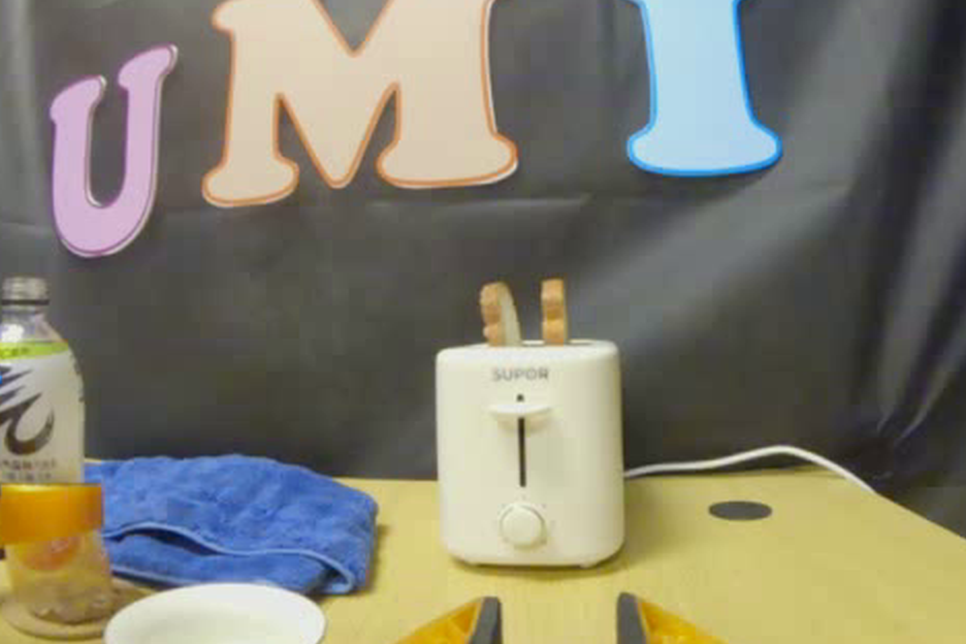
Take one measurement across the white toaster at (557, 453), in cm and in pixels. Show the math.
Physical size ≈ 13.6 cm
Edge pixels: (438, 453), (622, 453)
Size in the image = 622 − 438 = 184 px
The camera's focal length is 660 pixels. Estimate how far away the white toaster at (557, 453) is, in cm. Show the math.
Depth = focal length × physical size ÷ size in the image = 660 × 13.6 ÷ 184 = 48.8 cm
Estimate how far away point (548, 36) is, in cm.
75.2
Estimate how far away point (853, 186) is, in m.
0.737
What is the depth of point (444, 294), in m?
0.774
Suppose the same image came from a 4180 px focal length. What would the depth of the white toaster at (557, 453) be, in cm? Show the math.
Depth = focal length × physical size ÷ size in the image = 4180 × 13.6 ÷ 184 = 309.0 cm
